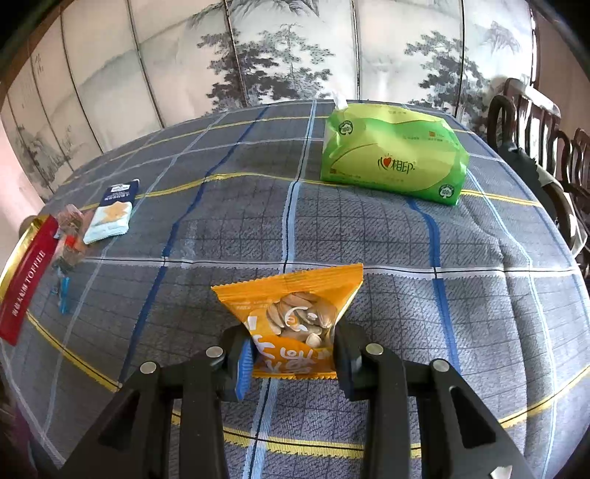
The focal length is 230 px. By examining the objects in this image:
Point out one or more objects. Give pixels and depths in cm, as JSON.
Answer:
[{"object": "orange seed packet", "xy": [291, 313], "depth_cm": 8.7}]

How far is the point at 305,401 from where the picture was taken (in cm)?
9.8

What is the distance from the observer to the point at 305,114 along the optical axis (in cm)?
36.0

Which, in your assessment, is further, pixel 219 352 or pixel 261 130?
pixel 261 130

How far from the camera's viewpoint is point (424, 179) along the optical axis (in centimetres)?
16.1

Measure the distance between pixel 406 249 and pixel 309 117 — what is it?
0.32 meters

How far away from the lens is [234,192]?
0.658 ft

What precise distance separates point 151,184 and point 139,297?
0.635 ft

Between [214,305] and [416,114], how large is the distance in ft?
0.75

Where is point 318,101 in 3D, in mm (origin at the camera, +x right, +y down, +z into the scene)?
(55, -335, 426)

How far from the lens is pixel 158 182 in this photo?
26.5cm

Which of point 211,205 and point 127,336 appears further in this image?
point 211,205

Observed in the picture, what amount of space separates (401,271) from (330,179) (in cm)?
10.9

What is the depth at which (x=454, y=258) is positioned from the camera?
130mm

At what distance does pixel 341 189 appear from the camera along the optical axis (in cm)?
19.3

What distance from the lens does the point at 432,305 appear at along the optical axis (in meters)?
0.12

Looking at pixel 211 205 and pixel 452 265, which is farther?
pixel 211 205

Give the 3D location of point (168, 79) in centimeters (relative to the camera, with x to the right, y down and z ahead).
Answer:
(-57.9, -79.6, 70.4)
